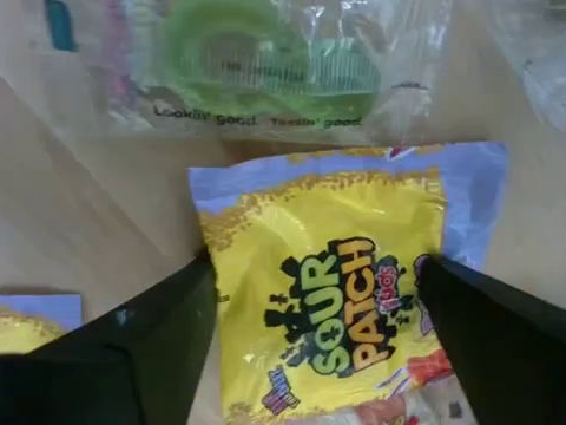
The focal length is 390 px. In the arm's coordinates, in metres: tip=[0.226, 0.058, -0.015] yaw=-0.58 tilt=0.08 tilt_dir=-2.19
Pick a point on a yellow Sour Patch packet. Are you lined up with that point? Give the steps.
Yellow Sour Patch packet: at (327, 283)
Spot straight below the gripper: (332, 276)
Gap right in the picture ≈ -0.003 m
Gap up in the picture ≈ 0.009 m
Picture right, in the arm's axes = (cos(yaw), sin(yaw)) = (cos(-0.58), sin(-0.58)) = (0.836, -0.548)
Picture up, in the arm's axes = (-sin(yaw), cos(yaw)) = (0.548, 0.836)
Move = gap right × picture right + gap up × picture up = -0.003 × (0.836, -0.548) + 0.009 × (0.548, 0.836) = (0.002, 0.009) m
New position = tip + move = (0.226, 0.058) + (0.002, 0.009) = (0.228, 0.067) m
Length of the move = √(0.002² + 0.009²) = 0.009 m
Lined up (within 0.02 m)? 0.009 < 0.02, so yes
